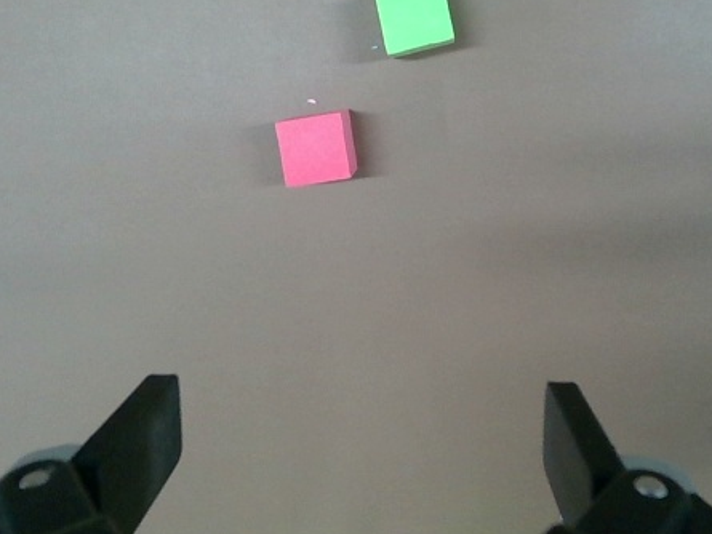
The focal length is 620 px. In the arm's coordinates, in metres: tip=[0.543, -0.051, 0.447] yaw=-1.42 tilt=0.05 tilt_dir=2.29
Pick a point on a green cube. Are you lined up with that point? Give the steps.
Green cube: pixel (413, 11)
Spot straight below the gripper: (412, 187)
Gap right in the image ≈ 0.006 m
Gap up in the image ≈ 0.162 m
Image right, in the arm's axes = (cos(yaw), sin(yaw)) = (cos(-1.42), sin(-1.42)) = (0.150, -0.989)
Image up, in the arm's axes = (-sin(yaw), cos(yaw)) = (0.989, 0.150)
Move = gap right * image right + gap up * image up = 0.006 * (0.150, -0.989) + 0.162 * (0.989, 0.150) = (0.161, 0.018) m
Goal = tip + move = (0.543, -0.051) + (0.161, 0.018) = (0.704, -0.033) m
Length of the move = sqrt(0.161^2 + 0.018^2) = 0.162 m
Lined up (within 0.02 m)? 0.162 >= 0.02, so no
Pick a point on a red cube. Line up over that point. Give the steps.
Red cube: pixel (314, 147)
Spot straight below the gripper: (412, 187)
Gap right in the image ≈ -0.086 m
Gap up in the image ≈ 0.043 m
Image right, in the arm's axes = (cos(yaw), sin(yaw)) = (cos(-1.42), sin(-1.42)) = (0.150, -0.989)
Image up, in the arm's axes = (-sin(yaw), cos(yaw)) = (0.989, 0.150)
Move = gap right * image right + gap up * image up = -0.086 * (0.150, -0.989) + 0.043 * (0.989, 0.150) = (0.030, 0.092) m
Goal = tip + move = (0.543, -0.051) + (0.030, 0.092) = (0.573, 0.041) m
Length of the move = sqrt(0.030^2 + 0.092^2) = 0.097 m
Lined up before moving (within 0.02 m)? 0.097 >= 0.02, so no
